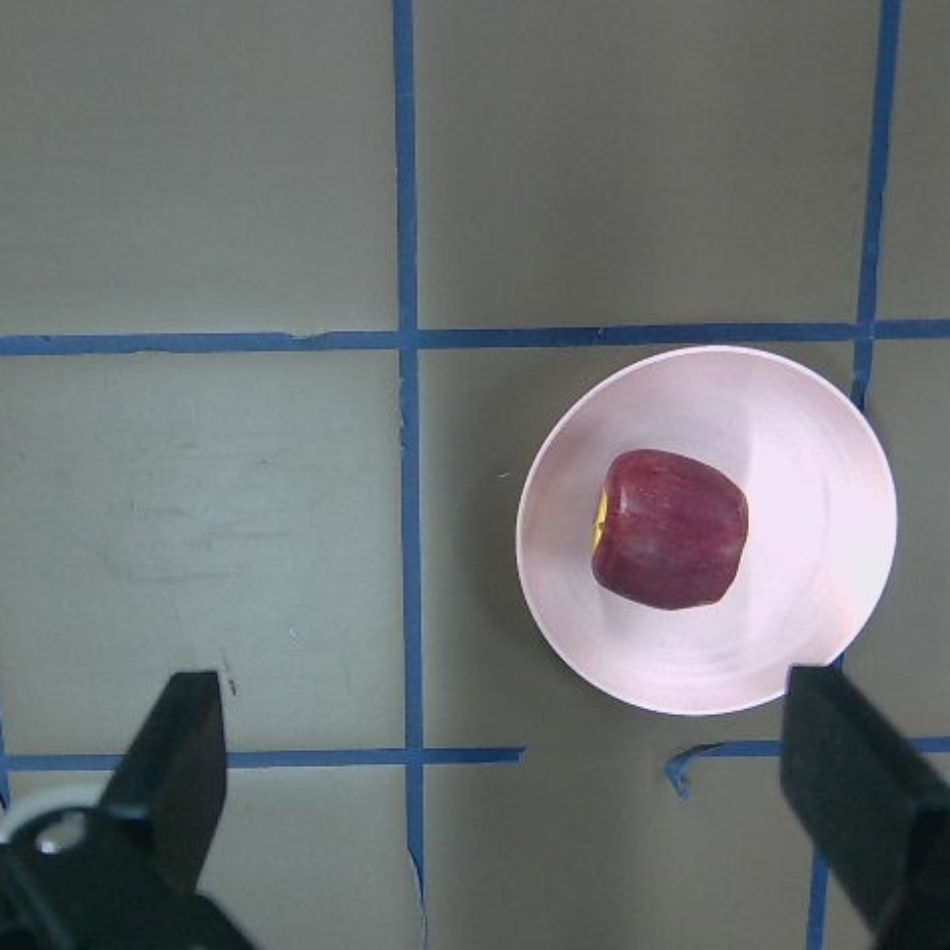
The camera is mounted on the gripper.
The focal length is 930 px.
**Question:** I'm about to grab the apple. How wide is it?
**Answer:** 2.7 in

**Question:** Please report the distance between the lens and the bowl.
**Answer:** 19.4 in

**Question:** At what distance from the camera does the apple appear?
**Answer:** 17.0 in

